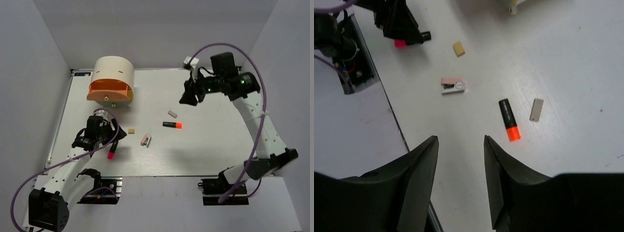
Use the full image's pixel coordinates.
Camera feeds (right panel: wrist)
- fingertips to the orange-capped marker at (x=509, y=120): 0.33 m
